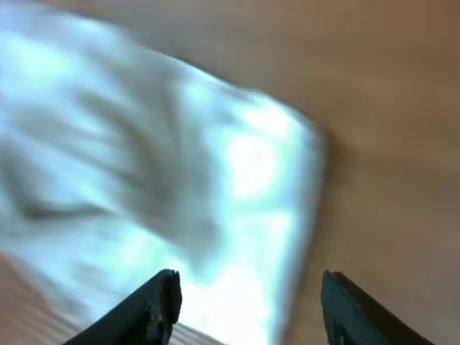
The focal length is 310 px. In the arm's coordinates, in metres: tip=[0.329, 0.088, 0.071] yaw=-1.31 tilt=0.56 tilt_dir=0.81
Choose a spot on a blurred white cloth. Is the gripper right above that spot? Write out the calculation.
Blurred white cloth: at (140, 172)
Going straight down, the gripper lands at: (297, 239)
Error right in the picture ~ -0.106 m
Error up in the picture ~ 0.038 m
Picture right, in the arm's axes = (cos(yaw), sin(yaw)) = (cos(-1.31), sin(-1.31)) = (0.258, -0.966)
Picture up, in the arm's axes = (-sin(yaw), cos(yaw)) = (0.966, 0.258)
Move = error right * picture right + error up * picture up = -0.106 * (0.258, -0.966) + 0.038 * (0.966, 0.258) = (0.009, 0.112) m
Target = tip + move = (0.329, 0.088) + (0.009, 0.112) = (0.338, 0.200) m
Length of the move = sqrt(0.009**2 + 0.112**2) = 0.112 m
Lined up (within 0.02 m)? 0.112 >= 0.02, so no
